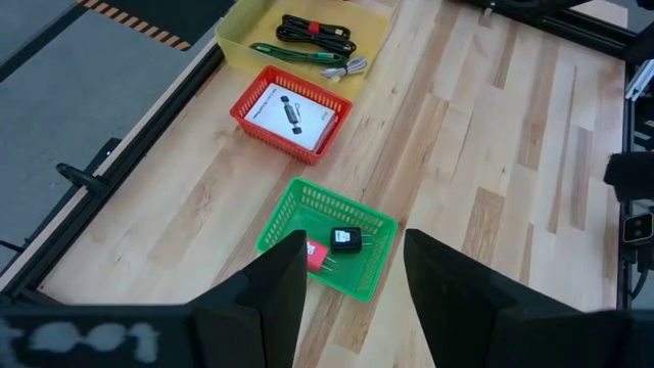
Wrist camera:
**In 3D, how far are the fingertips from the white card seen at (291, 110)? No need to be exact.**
About 43 cm.

